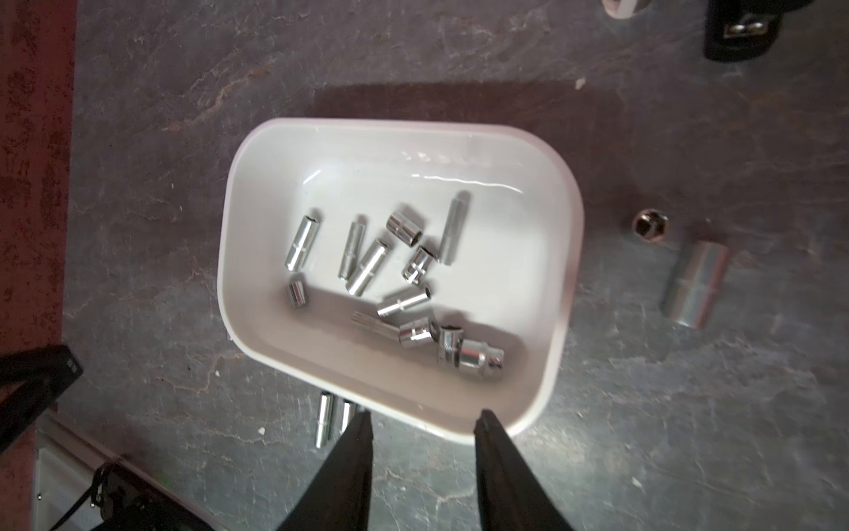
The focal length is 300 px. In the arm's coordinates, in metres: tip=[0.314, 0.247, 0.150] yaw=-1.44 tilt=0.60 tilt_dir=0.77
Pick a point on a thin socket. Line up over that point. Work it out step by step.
Thin socket: pixel (358, 229)
Going straight down, the gripper lands at: (490, 335)
Offset right in the image ~ -0.111 m
Offset up in the image ~ 0.077 m
Image right, in the arm's axes = (cos(yaw), sin(yaw)) = (cos(-1.44), sin(-1.44)) = (0.130, -0.991)
Image up, in the arm's axes = (-sin(yaw), cos(yaw)) = (0.991, 0.130)
Move = offset right * image right + offset up * image up = -0.111 * (0.130, -0.991) + 0.077 * (0.991, 0.130) = (0.062, 0.120) m
Goal = tip + move = (0.314, 0.247) + (0.062, 0.120) = (0.376, 0.367) m
Length of the move = sqrt(0.062**2 + 0.120**2) = 0.135 m
Lined up to begin with (within 0.02 m)? 0.135 >= 0.02, so no
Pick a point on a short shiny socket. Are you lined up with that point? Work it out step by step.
Short shiny socket: pixel (402, 227)
Going straight down, the gripper lands at: (490, 335)
Offset right in the image ~ -0.068 m
Offset up in the image ~ 0.076 m
Image right, in the arm's axes = (cos(yaw), sin(yaw)) = (cos(-1.44), sin(-1.44)) = (0.130, -0.991)
Image up, in the arm's axes = (-sin(yaw), cos(yaw)) = (0.991, 0.130)
Move = offset right * image right + offset up * image up = -0.068 * (0.130, -0.991) + 0.076 * (0.991, 0.130) = (0.066, 0.077) m
Goal = tip + move = (0.314, 0.247) + (0.066, 0.077) = (0.380, 0.324) m
Length of the move = sqrt(0.066**2 + 0.077**2) = 0.101 m
Lined up (within 0.02 m)? 0.101 >= 0.02, so no
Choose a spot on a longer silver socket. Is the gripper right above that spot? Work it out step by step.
Longer silver socket: pixel (305, 236)
Going straight down, the gripper lands at: (490, 335)
Offset right in the image ~ -0.165 m
Offset up in the image ~ 0.072 m
Image right, in the arm's axes = (cos(yaw), sin(yaw)) = (cos(-1.44), sin(-1.44)) = (0.130, -0.991)
Image up, in the arm's axes = (-sin(yaw), cos(yaw)) = (0.991, 0.130)
Move = offset right * image right + offset up * image up = -0.165 * (0.130, -0.991) + 0.072 * (0.991, 0.130) = (0.050, 0.173) m
Goal = tip + move = (0.314, 0.247) + (0.050, 0.173) = (0.364, 0.420) m
Length of the move = sqrt(0.050**2 + 0.173**2) = 0.180 m
Lined up (within 0.02 m)? 0.180 >= 0.02, so no
